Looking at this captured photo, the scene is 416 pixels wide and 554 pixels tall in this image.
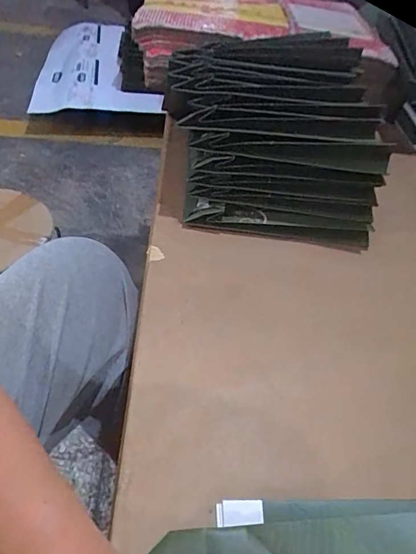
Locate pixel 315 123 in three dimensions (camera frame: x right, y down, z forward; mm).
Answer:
(142, -202, 581)

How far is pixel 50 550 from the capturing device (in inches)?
10.57

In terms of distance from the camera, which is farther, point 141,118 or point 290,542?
point 141,118

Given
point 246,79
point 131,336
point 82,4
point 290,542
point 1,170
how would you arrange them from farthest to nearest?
1. point 82,4
2. point 1,170
3. point 246,79
4. point 131,336
5. point 290,542

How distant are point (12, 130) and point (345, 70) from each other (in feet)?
5.10

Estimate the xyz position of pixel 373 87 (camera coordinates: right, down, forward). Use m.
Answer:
(0.307, -0.352, 0.819)

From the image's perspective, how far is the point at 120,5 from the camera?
206.6cm

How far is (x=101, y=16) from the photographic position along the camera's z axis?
2.21m

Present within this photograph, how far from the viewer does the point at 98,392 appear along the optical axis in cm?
52.0

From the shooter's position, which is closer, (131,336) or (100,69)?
(131,336)

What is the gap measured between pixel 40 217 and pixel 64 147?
930mm

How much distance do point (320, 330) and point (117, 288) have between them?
0.800ft

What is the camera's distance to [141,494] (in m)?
0.36

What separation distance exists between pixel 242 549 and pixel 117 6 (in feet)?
7.70

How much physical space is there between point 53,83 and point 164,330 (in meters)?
1.85

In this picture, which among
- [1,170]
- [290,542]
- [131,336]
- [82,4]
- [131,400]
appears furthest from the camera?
[82,4]

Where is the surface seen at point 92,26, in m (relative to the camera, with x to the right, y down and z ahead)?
(-0.568, -1.229, 2.160)

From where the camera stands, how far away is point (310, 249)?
0.60m

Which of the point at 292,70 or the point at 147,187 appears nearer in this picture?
the point at 292,70

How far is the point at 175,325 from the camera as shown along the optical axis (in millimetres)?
490

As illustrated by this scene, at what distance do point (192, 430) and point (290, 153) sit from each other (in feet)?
1.21

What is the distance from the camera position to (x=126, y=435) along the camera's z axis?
1.289 ft

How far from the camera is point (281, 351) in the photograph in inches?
19.47
